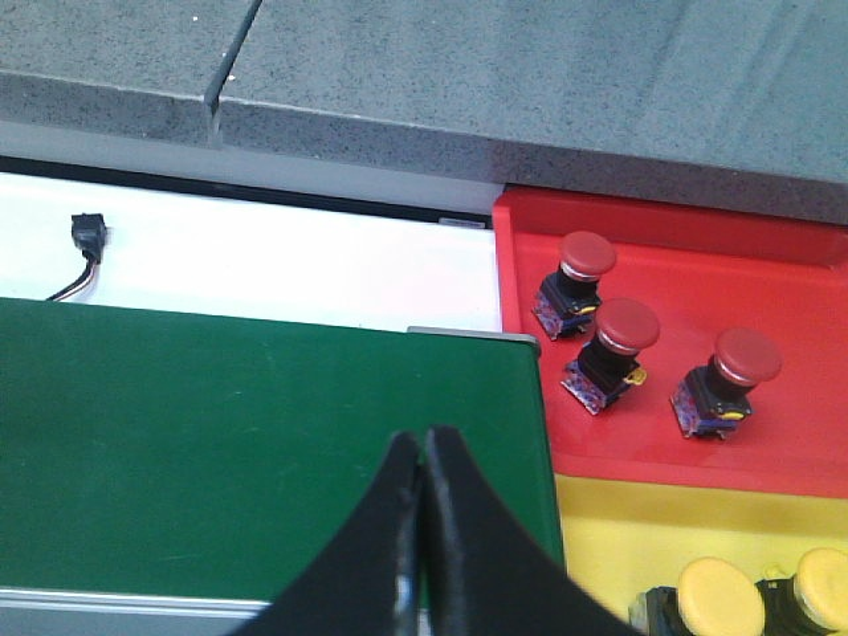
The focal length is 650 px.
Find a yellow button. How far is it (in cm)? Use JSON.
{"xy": [720, 603], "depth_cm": 28.3}
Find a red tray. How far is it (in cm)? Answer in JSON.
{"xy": [713, 270], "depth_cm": 53.8}
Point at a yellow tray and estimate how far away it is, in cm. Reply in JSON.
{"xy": [631, 535], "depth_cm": 37.9}
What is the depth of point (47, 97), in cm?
45.4
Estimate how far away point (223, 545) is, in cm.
28.3
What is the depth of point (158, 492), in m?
0.295
